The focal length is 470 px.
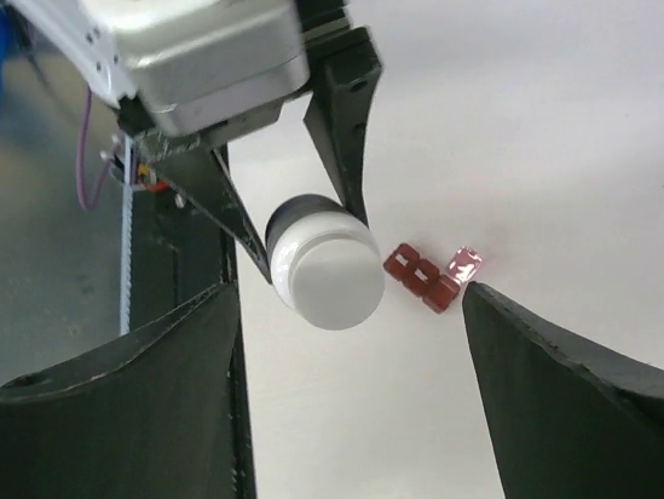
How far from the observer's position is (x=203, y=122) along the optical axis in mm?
123

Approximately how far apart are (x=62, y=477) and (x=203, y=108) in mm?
85

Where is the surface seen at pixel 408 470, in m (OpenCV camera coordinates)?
(0.078, 0.226, 0.485)

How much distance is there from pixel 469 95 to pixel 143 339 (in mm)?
610

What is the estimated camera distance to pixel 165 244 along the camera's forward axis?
609 millimetres

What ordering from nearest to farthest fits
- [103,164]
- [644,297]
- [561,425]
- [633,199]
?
1. [561,425]
2. [644,297]
3. [633,199]
4. [103,164]

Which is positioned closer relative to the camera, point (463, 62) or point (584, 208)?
point (584, 208)

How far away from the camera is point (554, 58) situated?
62.1cm

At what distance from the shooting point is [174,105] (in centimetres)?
11.6

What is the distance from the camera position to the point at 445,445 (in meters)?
0.49

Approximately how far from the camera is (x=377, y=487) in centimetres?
48.4

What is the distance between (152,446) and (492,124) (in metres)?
0.60

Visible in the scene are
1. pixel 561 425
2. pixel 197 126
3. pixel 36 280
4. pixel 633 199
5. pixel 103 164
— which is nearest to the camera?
pixel 561 425

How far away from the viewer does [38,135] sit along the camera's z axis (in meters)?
0.70

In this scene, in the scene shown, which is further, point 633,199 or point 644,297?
point 633,199

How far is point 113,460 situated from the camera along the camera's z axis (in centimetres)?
7.6

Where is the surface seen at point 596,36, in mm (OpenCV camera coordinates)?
(364, -292, 622)

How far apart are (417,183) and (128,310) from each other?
0.39m

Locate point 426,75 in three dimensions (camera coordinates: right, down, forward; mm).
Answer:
(130, -240, 641)

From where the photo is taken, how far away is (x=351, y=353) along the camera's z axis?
0.53m

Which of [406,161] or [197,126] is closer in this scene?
[197,126]

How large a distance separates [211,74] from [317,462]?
0.47 meters

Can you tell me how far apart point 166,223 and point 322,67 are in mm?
492
